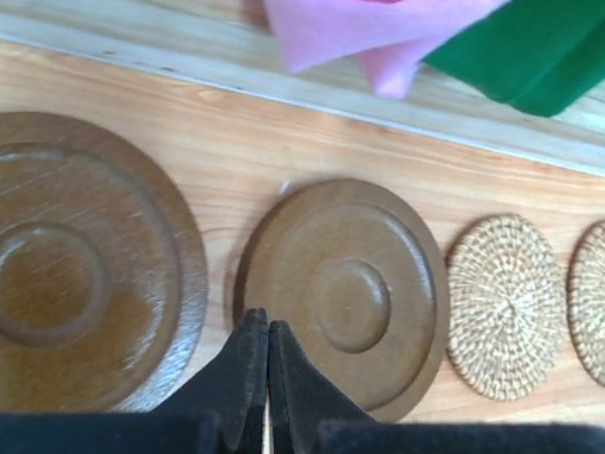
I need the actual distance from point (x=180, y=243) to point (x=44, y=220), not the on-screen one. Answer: Around 0.05 m.
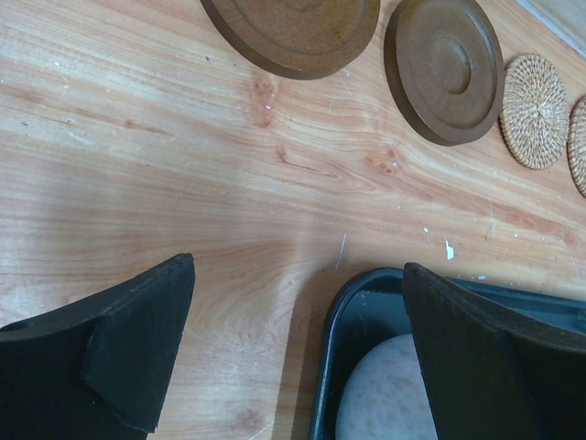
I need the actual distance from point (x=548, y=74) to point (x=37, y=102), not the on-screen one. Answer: Around 0.37 m.
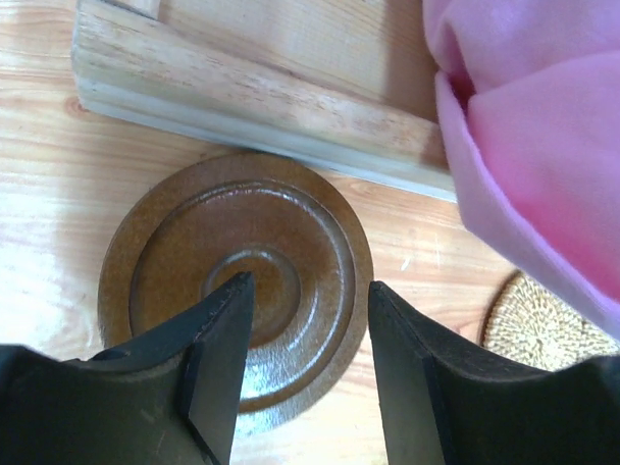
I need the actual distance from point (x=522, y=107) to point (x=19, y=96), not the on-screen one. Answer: Around 0.15 m.
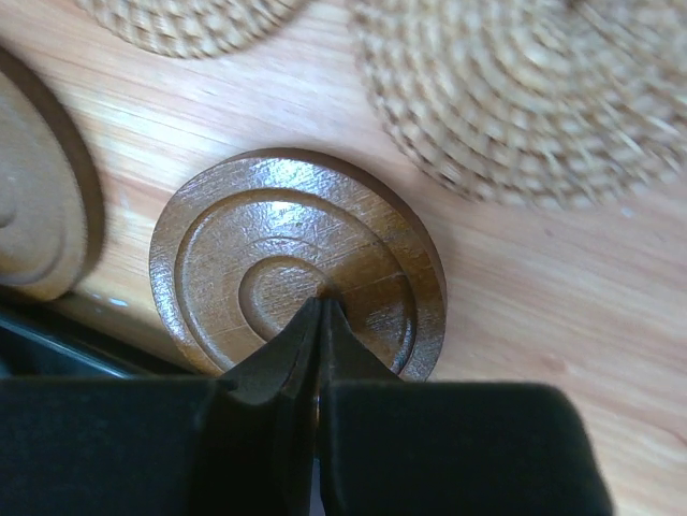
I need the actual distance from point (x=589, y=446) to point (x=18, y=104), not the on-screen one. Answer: Around 0.18 m.
